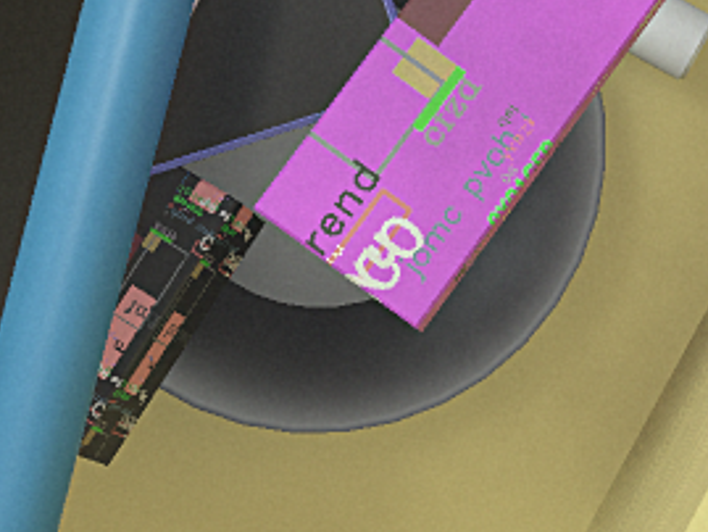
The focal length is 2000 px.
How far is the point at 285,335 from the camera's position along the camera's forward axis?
597 mm

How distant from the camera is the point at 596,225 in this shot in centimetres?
60.0

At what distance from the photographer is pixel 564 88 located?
1.540 ft

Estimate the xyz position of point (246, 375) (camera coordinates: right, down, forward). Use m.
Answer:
(-0.031, 0.032, 0.593)

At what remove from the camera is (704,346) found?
1.784 feet

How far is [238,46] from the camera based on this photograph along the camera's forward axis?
0.543 metres

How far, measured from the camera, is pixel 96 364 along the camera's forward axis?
484 millimetres

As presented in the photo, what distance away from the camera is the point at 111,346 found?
1.794 ft

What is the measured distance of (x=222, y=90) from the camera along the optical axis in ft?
1.786

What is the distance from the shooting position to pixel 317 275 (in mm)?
602
